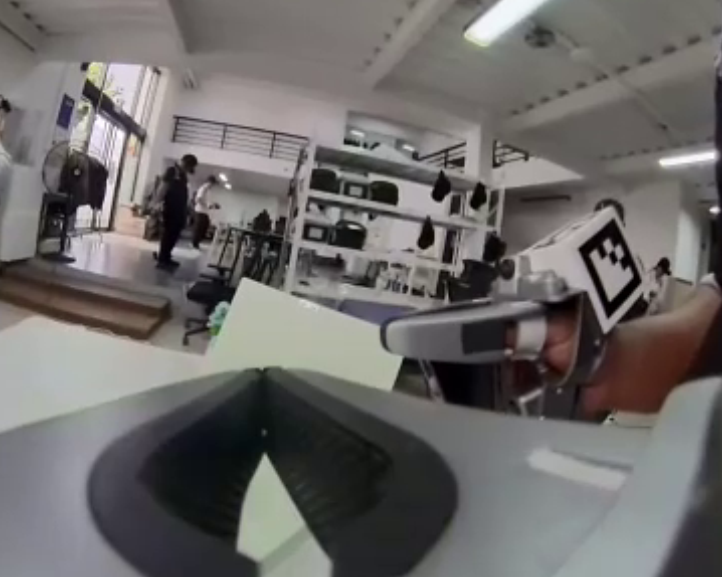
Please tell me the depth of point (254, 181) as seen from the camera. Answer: 456.7 centimeters.
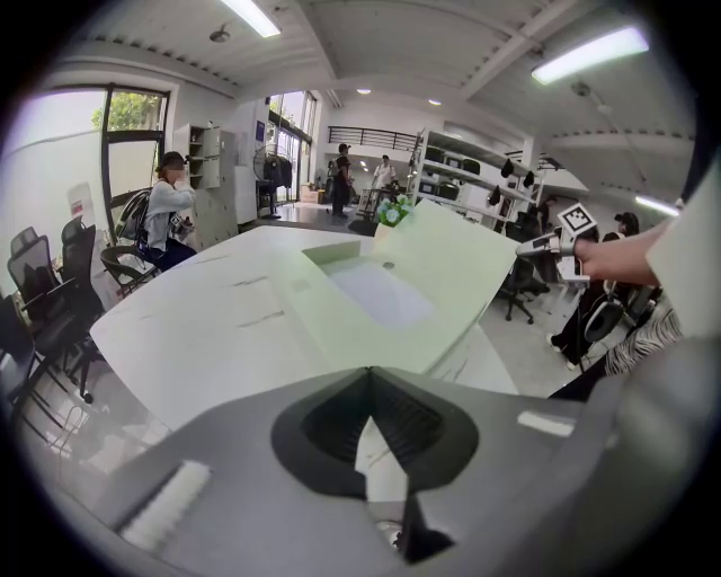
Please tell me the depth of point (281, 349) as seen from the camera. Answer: 18.2 centimeters.
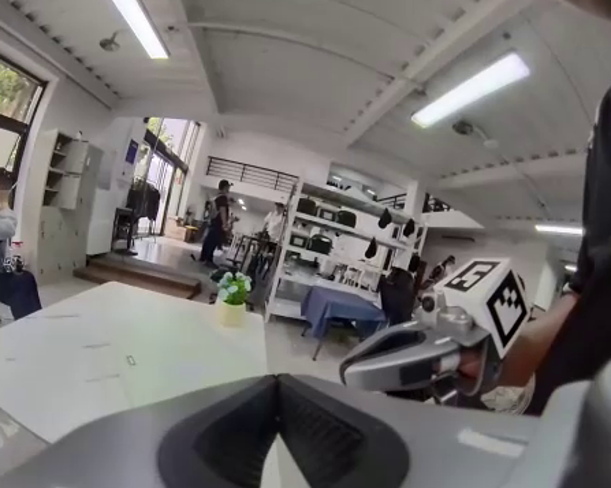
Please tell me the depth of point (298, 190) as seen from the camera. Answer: 248.6 centimeters.
